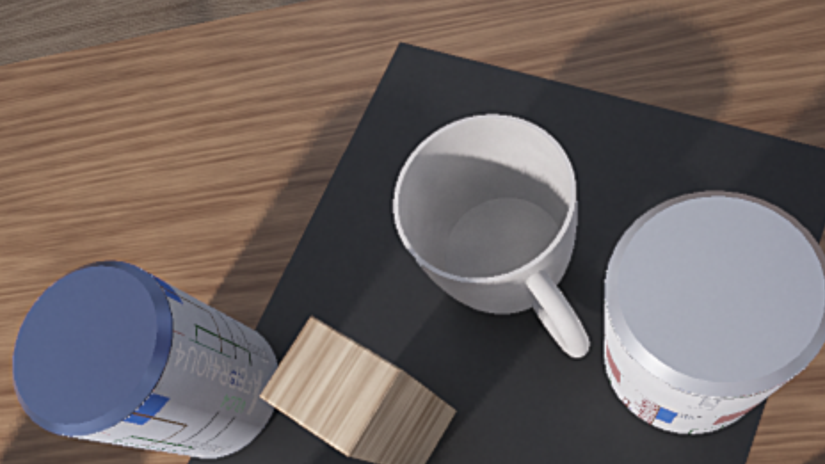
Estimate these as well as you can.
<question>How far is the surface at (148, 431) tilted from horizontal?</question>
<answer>90 degrees.</answer>
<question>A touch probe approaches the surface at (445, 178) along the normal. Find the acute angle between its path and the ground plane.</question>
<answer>4 degrees.</answer>
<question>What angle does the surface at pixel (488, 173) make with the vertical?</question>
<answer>7 degrees.</answer>
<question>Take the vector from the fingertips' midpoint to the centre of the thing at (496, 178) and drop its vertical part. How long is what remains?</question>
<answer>15.6 centimetres.</answer>
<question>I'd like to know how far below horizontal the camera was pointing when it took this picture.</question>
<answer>63 degrees.</answer>
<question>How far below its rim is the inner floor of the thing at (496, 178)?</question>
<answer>7.0 centimetres.</answer>
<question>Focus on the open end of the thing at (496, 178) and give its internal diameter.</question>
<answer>7.6 centimetres.</answer>
